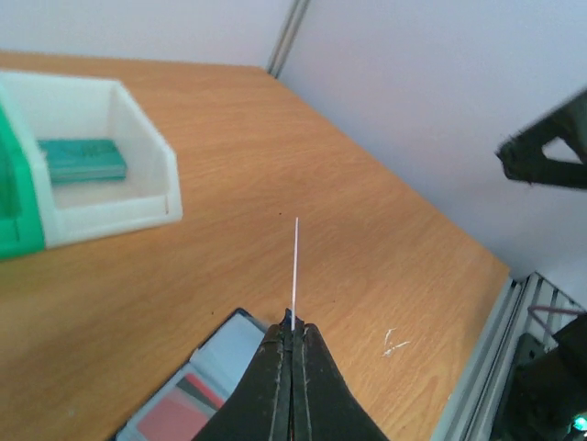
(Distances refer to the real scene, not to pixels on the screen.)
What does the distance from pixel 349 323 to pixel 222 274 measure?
0.484 feet

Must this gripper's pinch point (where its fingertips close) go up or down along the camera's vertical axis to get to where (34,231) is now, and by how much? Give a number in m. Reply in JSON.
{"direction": "up", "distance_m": 0.023}

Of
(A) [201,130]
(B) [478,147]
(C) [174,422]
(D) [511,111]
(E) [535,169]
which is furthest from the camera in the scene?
(B) [478,147]

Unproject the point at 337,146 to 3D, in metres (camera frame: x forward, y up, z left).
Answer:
(0.719, 0.142, -0.095)

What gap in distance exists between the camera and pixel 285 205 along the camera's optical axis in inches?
19.69

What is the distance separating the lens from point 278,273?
1.317ft

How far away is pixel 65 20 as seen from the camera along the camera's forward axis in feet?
1.730

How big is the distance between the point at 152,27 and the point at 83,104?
31.5cm

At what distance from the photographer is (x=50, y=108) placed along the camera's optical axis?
14.68 inches

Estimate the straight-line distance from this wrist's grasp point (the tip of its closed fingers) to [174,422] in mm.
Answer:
199

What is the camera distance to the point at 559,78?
22.26 inches

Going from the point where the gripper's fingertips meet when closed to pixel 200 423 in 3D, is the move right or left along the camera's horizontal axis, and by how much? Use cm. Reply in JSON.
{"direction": "left", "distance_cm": 6.4}

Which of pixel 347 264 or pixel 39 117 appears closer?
pixel 39 117

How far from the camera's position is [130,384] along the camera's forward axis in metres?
0.260

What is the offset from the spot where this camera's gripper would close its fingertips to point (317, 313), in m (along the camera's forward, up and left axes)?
(0.286, -0.068, -0.028)

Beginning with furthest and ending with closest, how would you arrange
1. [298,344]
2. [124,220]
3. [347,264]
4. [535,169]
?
[347,264] → [124,220] → [535,169] → [298,344]

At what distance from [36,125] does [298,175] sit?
34.5 centimetres

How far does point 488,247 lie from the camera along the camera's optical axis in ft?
2.277

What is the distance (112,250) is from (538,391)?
475 mm

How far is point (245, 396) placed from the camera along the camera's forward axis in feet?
0.197

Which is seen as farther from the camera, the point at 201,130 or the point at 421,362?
the point at 201,130

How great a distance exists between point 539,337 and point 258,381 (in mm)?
591

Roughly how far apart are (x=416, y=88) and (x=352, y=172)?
22.1 cm

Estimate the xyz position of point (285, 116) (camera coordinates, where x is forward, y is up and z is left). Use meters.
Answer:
(0.725, 0.205, 0.010)

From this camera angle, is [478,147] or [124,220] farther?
[478,147]

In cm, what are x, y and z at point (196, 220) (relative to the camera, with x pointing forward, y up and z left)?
(40.9, -0.4, 10.7)

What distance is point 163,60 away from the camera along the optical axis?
685 millimetres
